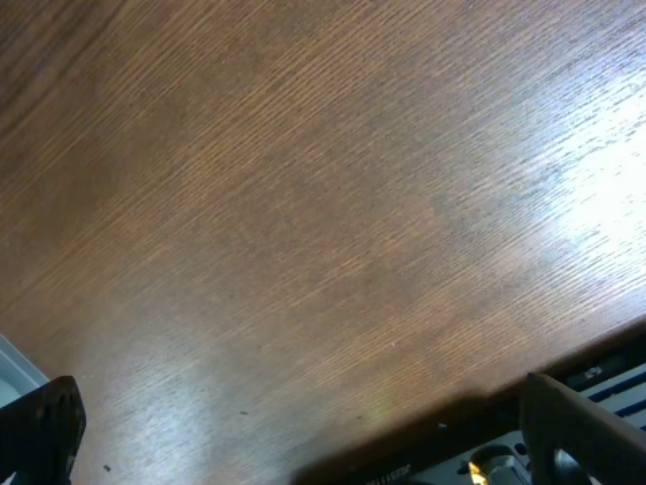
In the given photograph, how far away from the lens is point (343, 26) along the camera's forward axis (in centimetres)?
20.9

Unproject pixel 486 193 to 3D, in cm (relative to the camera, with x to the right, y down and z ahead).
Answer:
(8.7, -2.6, 24.1)

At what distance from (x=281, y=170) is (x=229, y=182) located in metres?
0.030

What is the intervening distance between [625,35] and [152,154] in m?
0.239

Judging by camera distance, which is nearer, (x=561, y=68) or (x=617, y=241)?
(x=561, y=68)

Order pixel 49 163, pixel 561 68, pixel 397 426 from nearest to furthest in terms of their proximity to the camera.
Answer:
pixel 561 68, pixel 49 163, pixel 397 426

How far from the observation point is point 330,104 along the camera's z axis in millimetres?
223

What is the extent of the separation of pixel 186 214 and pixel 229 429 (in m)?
0.166

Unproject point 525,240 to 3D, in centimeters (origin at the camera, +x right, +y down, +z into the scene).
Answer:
(11.3, -0.1, 25.2)

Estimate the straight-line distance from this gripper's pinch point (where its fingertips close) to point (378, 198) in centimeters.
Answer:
16.4

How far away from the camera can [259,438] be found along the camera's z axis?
0.318 meters

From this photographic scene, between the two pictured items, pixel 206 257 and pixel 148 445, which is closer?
pixel 206 257

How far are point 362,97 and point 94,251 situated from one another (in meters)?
0.182

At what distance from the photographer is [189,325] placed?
279 millimetres

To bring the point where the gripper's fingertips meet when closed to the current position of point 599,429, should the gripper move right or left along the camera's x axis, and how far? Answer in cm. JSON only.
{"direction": "right", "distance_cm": 5.2}

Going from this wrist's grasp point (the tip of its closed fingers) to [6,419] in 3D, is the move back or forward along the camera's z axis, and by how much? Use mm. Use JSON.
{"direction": "back", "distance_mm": 26}

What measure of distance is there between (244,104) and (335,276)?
11.1cm

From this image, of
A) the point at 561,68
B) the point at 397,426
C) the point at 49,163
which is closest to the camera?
the point at 561,68

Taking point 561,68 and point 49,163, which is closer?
point 561,68

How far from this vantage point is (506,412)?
29.1 centimetres

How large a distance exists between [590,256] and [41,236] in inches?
12.73

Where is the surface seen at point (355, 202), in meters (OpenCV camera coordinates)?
(0.018, -0.022, 0.244)

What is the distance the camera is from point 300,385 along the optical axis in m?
0.297

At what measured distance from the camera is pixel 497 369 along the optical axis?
288 mm

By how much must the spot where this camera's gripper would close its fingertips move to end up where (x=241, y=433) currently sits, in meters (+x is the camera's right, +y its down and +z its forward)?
(-0.053, 0.105, 0.222)

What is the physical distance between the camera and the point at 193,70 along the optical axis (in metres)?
0.217

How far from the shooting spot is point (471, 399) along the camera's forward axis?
298 mm
